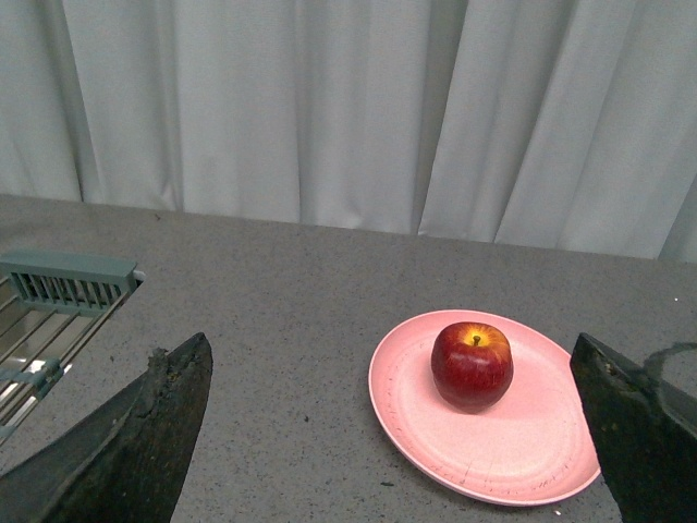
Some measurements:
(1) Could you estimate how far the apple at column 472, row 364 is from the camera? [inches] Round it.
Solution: 15 in
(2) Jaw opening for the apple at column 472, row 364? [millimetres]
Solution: 74 mm
